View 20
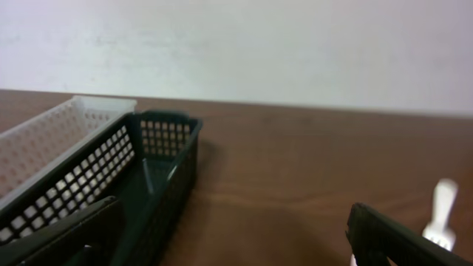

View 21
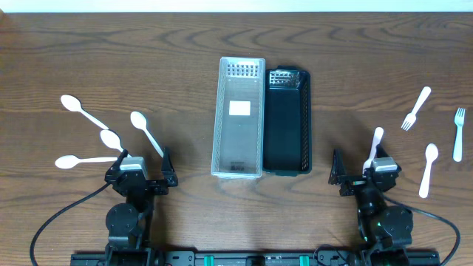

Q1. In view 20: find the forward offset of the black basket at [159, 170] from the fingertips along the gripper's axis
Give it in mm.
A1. roughly 248 mm

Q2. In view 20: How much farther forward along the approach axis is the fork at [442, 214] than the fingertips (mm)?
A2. roughly 171 mm

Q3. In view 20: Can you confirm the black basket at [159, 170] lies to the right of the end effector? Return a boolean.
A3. false

